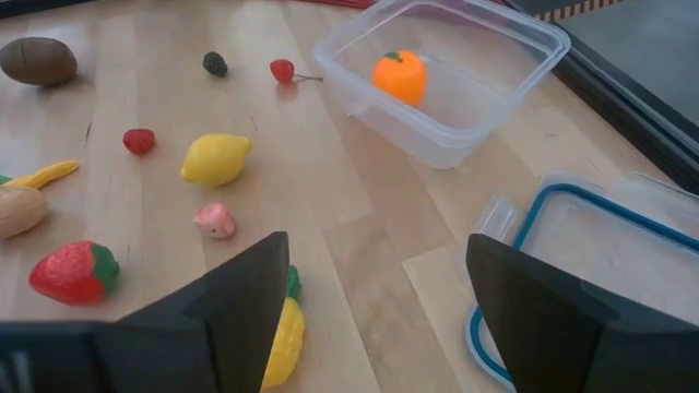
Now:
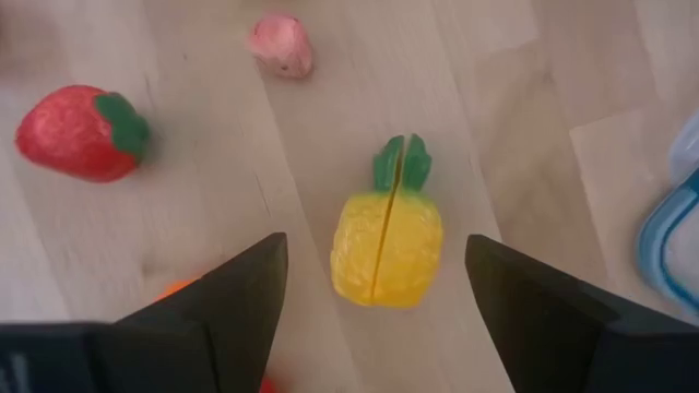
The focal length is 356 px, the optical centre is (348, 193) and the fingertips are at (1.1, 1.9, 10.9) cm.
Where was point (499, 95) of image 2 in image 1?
[353, 244]
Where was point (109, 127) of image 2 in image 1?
[93, 261]
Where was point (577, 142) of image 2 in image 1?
[408, 269]
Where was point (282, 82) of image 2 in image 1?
[214, 242]
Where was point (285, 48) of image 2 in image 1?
[213, 218]
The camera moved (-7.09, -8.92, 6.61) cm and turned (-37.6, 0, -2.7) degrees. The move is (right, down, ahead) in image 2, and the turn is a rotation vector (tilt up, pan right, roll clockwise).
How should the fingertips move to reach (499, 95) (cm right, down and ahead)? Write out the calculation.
In image 1: (353, 244)
Lens distortion: small
With the camera's turn undone = (353, 244) rotated by (37.6, 0, 2.7) degrees = (357, -8)
Disparity in x = 357 - 499 = -142 px
Pixels from centre = 357 - 348 = 9 px
Depth = (focal length · move right - pixels from centre · move ahead) / disparity = (356 · (-7.09) - 9 · 6.61) / (-142) = (-2524.04 - 59.49) / (-142) = -2583.53 / (-142) = 18.2 cm
Right of the camera = (x - centre x) · depth / focal length = (499 - 348) · 18.2 / 356 = 7.7 cm
Down from the camera = (y - centre y) · depth / focal length = (95 - 193) · 18.2 / 356 = -5.0 cm
Offset = (right, down, depth) - fingertips = (7.7, -5.0, 18.2) - (1.1, 1.9, 10.9) = (6.6, -6.9, 7.3) cm
Between the fingers? no
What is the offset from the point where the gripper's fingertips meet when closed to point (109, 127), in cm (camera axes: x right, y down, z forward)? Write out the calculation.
In image 1: (93, 261)
Lens distortion: small
With the camera's turn undone = (93, 261) rotated by (37.6, 0, 2.7) degrees = (67, -1)
Disparity in y = -1 - 127 = -128 px
Pixels from centre = -1 - 193 = -194 px
Depth = (focal length · move down - pixels from centre · move ahead) / disparity = (356 · (-8.92) - (-194) · 6.61) / (-128) = (-3175.52 - (-1282.34)) / (-128) = -1893.18 / (-128) = 14.8 cm
Right of the camera = (x - centre x) · depth / focal length = (109 - 348) · 14.8 / 356 = -9.9 cm
Down from the camera = (y - centre y) · depth / focal length = (127 - 193) · 14.8 / 356 = -2.7 cm
Offset = (right, down, depth) - fingertips = (-9.9, -2.7, 14.8) - (1.1, 1.9, 10.9) = (-11.0, -4.6, 3.9) cm
Between the fingers? no
